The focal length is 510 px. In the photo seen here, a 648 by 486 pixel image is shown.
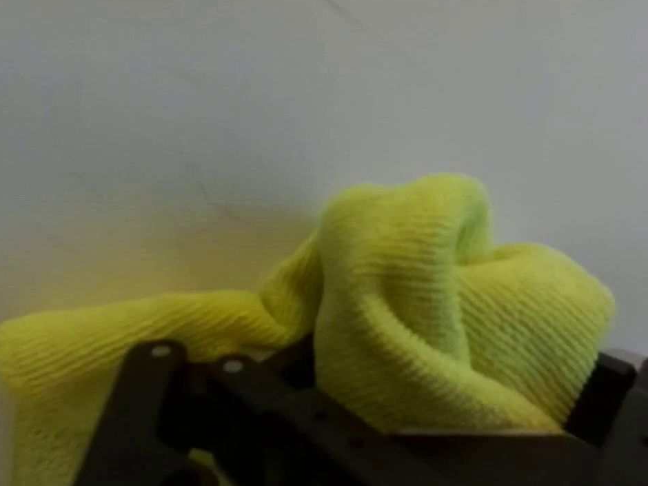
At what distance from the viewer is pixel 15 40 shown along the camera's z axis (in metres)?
0.137

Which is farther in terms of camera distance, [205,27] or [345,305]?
[205,27]

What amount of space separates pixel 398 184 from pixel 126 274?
83mm

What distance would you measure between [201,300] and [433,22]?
0.313ft

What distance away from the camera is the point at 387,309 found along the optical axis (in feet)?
0.355

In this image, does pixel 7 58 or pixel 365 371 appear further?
pixel 7 58

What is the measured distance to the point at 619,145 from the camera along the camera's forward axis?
141mm

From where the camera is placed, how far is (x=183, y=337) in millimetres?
128

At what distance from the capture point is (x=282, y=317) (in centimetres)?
13.1

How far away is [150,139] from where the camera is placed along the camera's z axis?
0.141 meters

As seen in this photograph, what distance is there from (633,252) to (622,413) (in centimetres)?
6.9

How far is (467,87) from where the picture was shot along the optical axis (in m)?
0.138

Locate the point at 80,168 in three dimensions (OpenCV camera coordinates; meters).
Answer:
(-0.069, -0.021, 0.142)

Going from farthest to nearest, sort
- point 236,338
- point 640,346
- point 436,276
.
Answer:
point 640,346 > point 236,338 > point 436,276

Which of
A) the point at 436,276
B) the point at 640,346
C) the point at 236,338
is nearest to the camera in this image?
the point at 436,276

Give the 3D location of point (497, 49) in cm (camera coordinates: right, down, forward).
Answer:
(4.6, -5.2, 13.6)

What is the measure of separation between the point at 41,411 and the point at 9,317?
0.115 ft

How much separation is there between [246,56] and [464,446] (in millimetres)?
109

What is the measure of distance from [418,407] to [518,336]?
0.027m

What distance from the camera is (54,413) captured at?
0.133 m

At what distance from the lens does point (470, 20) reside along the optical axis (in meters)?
0.134

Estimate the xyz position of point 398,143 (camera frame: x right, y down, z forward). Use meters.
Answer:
(0.020, -0.028, 0.141)

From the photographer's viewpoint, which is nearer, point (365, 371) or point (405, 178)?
point (365, 371)
